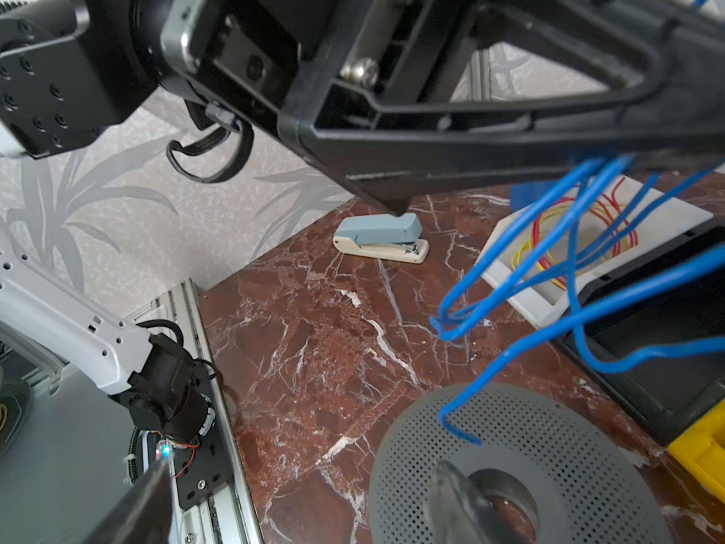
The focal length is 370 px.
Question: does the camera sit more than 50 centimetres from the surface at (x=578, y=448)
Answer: No.

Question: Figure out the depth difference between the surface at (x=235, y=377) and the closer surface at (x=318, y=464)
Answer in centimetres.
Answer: 10.7 centimetres.

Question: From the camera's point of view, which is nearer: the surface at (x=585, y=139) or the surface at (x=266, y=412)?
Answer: The surface at (x=585, y=139).

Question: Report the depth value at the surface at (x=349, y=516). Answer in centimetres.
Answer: 38.7 centimetres.

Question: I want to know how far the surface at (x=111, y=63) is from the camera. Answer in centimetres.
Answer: 14.1 centimetres.

